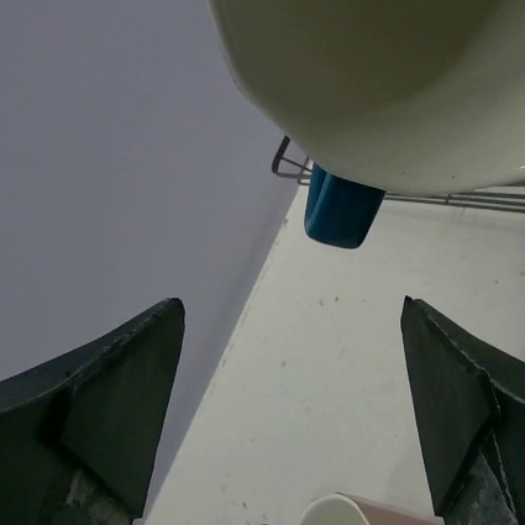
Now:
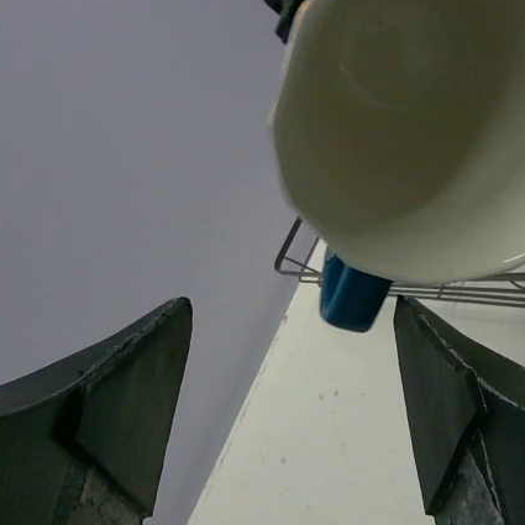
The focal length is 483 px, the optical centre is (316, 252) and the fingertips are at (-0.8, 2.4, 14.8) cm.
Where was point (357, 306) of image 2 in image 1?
[344, 220]
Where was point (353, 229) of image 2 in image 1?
[329, 121]
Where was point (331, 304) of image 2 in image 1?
[312, 218]
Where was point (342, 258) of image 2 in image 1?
[320, 163]
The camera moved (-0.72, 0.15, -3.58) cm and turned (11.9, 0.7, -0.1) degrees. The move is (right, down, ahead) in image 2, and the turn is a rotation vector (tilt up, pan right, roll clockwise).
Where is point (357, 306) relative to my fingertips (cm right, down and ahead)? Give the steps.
In image 1: (344, 220)
Lens distortion: small
Without the rotation = (344, 220) rotated by (-11.9, -0.7, 0.1) degrees = (338, 321)
Shift in x = 338 − 357 = -19 px
Pixels from centre = 338 − 316 = 22 px
Depth = (focal length × move right − pixels from centre × move ahead) ÷ shift = (483 × (-0.72) − 22 × (-3.58)) ÷ (-19) = (-347.76 − (-78.76)) ÷ (-19) = -269 ÷ (-19) = 14.2 cm
Right of the camera = (x − centre x) × depth ÷ focal length = (357 − 316) × 14.2 ÷ 483 = 1.2 cm
Down from the camera = (y − centre y) × depth ÷ focal length = (306 − 252) × 14.2 ÷ 483 = 1.6 cm
Offset = (right, down, depth) − fingertips = (1.2, 1.6, 14.2) − (-0.8, 2.4, 14.8) = (2.0, -0.8, -0.6) cm
Between the fingers? maybe
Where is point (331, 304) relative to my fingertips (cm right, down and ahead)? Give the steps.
In image 1: (312, 218)
Lens distortion: small
Without the rotation = (312, 218) rotated by (-11.9, -0.7, 0.1) degrees = (306, 319)
Shift in x = 306 − 331 = -25 px
Pixels from centre = 306 − 316 = -10 px
Depth = (focal length × move right − pixels from centre × move ahead) ÷ shift = (483 × (-0.72) − (-10) × (-3.58)) ÷ (-25) = (-347.76 − 35.8) ÷ (-25) = -383.56 ÷ (-25) = 15.3 cm
Right of the camera = (x − centre x) × depth ÷ focal length = (331 − 316) × 15.3 ÷ 483 = 0.5 cm
Down from the camera = (y − centre y) × depth ÷ focal length = (304 − 252) × 15.3 ÷ 483 = 1.6 cm
Offset = (right, down, depth) − fingertips = (0.5, 1.6, 15.3) − (-0.8, 2.4, 14.8) = (1.3, -0.8, 0.5) cm
Between the fingers? maybe
